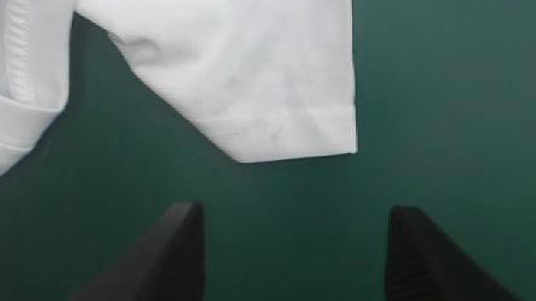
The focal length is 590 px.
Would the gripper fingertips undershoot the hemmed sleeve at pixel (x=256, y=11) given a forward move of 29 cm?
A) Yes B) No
B)
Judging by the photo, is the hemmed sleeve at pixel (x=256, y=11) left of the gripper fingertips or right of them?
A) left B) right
A)
